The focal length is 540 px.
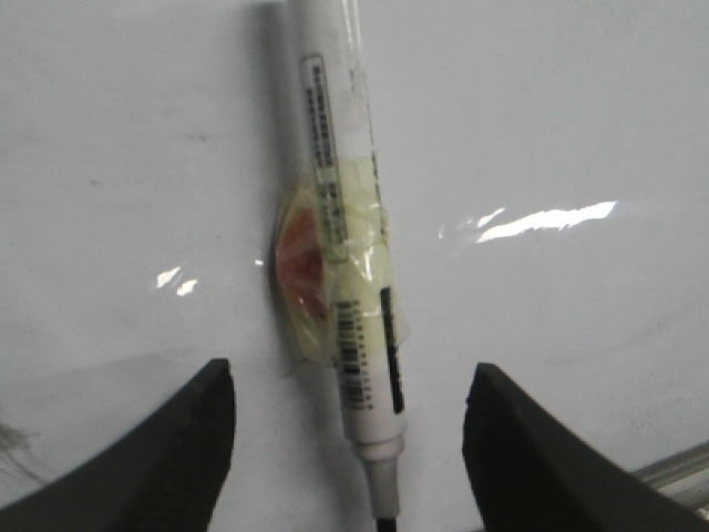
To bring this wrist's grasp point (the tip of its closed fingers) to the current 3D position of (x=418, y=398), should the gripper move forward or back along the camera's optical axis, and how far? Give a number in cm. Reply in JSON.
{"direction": "forward", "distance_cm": 2.6}

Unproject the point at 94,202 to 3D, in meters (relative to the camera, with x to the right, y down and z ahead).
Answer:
(-0.054, -0.009, 0.113)

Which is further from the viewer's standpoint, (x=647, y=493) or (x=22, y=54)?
(x=22, y=54)

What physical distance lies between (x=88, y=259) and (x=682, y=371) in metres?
0.177

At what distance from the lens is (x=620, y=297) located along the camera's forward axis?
0.545 feet

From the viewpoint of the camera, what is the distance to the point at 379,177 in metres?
0.140

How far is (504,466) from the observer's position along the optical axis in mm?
92

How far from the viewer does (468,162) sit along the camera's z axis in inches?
5.81

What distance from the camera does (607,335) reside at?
16.4 centimetres

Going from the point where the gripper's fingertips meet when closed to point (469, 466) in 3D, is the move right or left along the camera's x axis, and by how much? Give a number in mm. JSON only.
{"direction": "right", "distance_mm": 24}

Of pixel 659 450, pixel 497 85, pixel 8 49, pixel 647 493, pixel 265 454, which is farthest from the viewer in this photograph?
pixel 659 450

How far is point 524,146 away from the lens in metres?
0.155

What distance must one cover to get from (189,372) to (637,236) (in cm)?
13.5

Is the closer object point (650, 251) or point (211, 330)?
point (211, 330)

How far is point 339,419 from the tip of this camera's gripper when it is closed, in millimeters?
26

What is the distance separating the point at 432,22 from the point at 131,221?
9.0 centimetres

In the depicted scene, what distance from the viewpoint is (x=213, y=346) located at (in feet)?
0.405

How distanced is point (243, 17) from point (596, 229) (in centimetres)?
11.4

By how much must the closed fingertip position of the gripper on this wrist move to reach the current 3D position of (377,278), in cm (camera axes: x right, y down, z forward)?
(0.5, -2.5, 0.3)

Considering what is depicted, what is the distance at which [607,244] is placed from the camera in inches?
6.45

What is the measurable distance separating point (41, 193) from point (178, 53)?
0.135 feet

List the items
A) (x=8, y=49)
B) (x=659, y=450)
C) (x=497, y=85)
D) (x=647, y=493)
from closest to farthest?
(x=647, y=493)
(x=8, y=49)
(x=497, y=85)
(x=659, y=450)

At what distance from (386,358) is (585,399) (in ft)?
0.250

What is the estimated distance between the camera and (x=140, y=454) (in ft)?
0.249

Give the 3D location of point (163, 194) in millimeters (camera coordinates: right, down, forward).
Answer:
(-41, -11, 119)

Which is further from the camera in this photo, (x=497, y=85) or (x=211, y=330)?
(x=497, y=85)

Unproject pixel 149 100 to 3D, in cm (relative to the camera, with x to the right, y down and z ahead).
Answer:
(-4.4, -3.1, 11.8)
